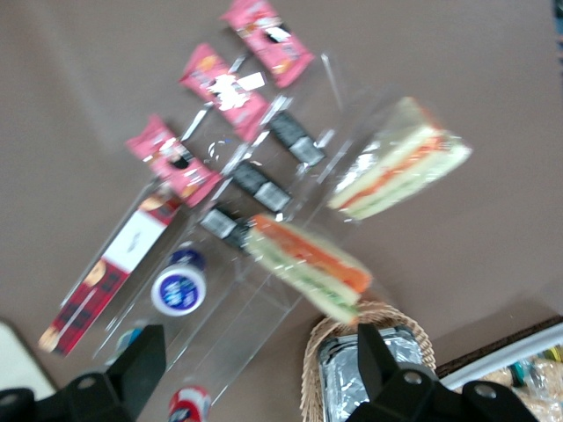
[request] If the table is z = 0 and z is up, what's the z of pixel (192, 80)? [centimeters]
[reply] approximately 6.5 cm
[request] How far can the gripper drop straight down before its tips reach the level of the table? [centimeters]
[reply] approximately 39.3 cm
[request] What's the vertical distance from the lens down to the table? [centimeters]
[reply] approximately 53.5 cm
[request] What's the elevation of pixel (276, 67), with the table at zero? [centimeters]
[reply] approximately 6.5 cm
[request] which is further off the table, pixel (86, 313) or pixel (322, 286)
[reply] pixel (322, 286)
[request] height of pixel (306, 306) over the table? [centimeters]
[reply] approximately 0.0 cm
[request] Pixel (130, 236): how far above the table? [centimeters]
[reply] approximately 11.2 cm
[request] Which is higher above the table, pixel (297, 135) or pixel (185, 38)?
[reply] pixel (297, 135)
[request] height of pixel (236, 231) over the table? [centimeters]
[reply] approximately 14.3 cm
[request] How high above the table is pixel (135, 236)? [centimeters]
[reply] approximately 11.2 cm
